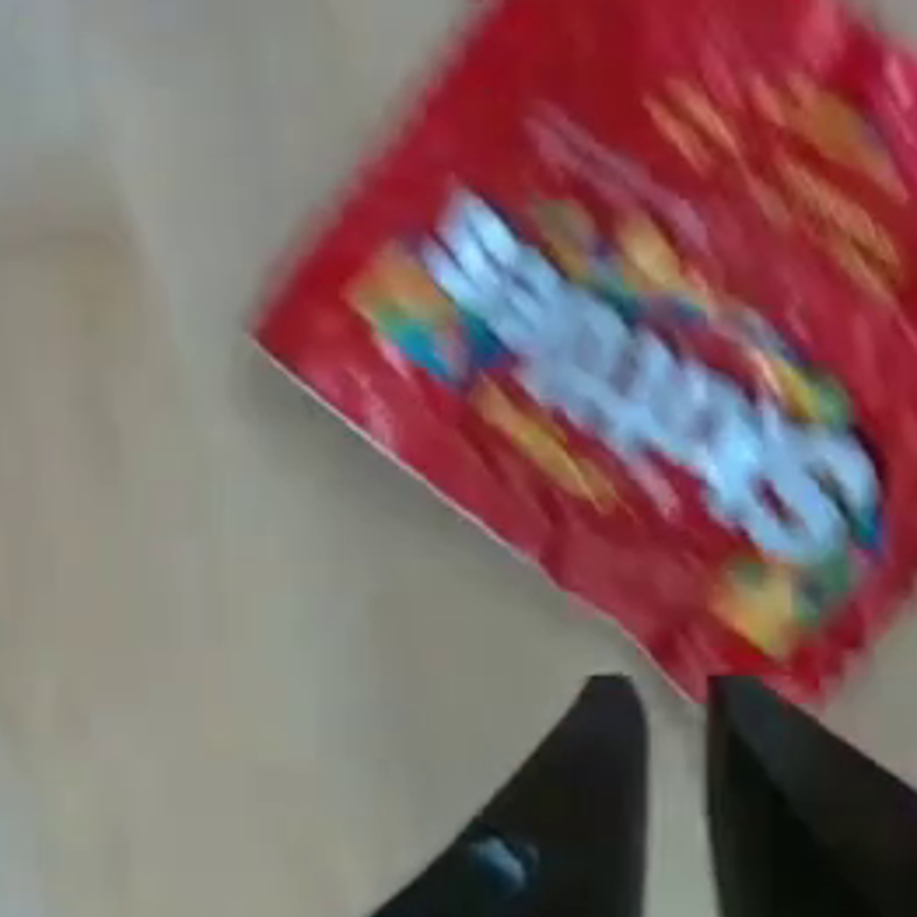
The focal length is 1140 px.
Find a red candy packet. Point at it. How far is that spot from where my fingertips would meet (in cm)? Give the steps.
Where the fingertips would meet: at (701, 734), depth ≈ 10.9 cm
Red candy packet: at (715, 292), depth ≈ 13.1 cm
Ahead = object depth − fingertip depth = 13.1 − 10.9 = 2.2 cm
Right of the fingertips ≈ 0.4 cm
Down from the fingertips ≈ -4.7 cm
Distance = √(ahead² + right² + down²) = √(2.2² + 0.4² + (-4.7)²) = 5.2 cm
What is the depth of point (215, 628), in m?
0.156
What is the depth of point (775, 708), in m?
0.100
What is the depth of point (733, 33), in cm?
12.9
